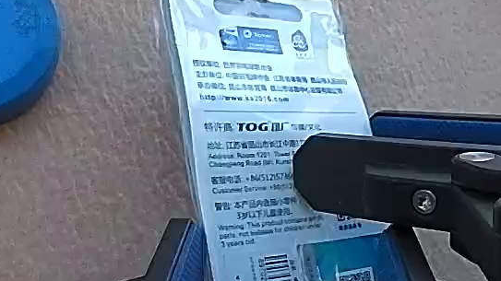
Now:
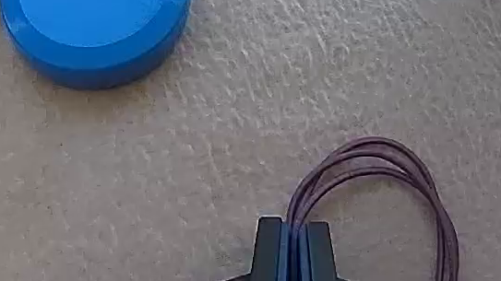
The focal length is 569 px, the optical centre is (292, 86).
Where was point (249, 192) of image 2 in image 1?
[108, 221]
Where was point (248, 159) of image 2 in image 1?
[108, 193]
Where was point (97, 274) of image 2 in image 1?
out of view
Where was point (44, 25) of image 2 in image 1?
out of view
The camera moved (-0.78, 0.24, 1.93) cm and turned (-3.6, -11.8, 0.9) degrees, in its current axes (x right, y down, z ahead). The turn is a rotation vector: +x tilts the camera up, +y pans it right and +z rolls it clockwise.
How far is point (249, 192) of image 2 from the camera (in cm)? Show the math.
Match in image 1: (108, 221)
Lens distortion: too large to triangulate
Estimated depth ~ 13.7 cm
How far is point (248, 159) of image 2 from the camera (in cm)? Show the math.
Match in image 1: (108, 193)
Lens distortion: too large to triangulate
Estimated depth ~ 14.0 cm
